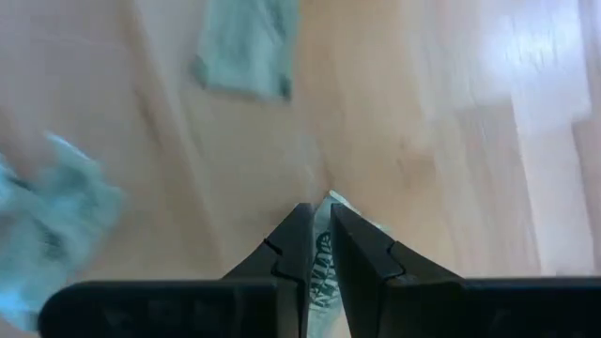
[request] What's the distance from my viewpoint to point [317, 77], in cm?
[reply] about 11.1 centimeters
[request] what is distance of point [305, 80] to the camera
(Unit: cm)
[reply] about 11.0 centimeters
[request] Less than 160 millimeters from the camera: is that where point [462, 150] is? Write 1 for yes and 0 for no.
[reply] 1
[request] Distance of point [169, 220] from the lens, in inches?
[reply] about 4.0 inches
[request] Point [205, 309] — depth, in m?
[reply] about 0.034 meters
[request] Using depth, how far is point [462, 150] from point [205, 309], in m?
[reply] about 0.124 meters
